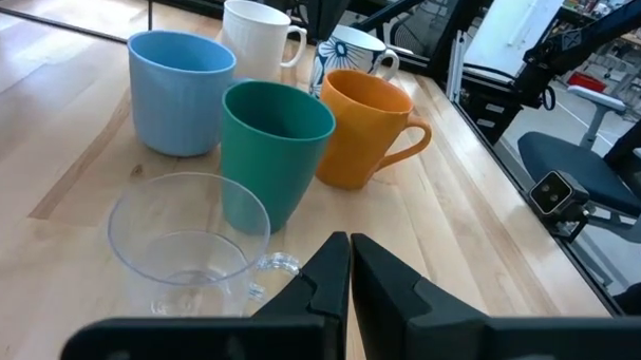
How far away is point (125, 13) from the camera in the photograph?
520mm

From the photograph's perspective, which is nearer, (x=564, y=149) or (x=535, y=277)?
(x=535, y=277)

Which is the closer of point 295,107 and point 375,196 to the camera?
point 295,107

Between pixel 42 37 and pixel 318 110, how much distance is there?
1.230 ft

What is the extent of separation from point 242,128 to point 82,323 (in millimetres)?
145

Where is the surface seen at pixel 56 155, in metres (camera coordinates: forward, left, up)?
(0.275, 0.216, 0.020)

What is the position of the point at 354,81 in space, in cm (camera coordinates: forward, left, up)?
(38.7, -3.8, 11.0)

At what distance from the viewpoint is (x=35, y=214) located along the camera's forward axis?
0.233 m

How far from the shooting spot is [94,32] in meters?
0.445

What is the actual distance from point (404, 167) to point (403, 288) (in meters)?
0.349

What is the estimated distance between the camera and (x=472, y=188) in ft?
1.345

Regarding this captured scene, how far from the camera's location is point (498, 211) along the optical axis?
1.275 ft

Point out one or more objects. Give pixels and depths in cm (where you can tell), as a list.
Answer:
- light blue cup [181, 91]: 27.4 cm
- clear glass [189, 242]

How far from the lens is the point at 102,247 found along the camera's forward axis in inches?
8.99

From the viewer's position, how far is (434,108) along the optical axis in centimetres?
58.3

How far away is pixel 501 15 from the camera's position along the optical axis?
10.038 ft

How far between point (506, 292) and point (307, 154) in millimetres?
219

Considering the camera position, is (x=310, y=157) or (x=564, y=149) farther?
(x=564, y=149)
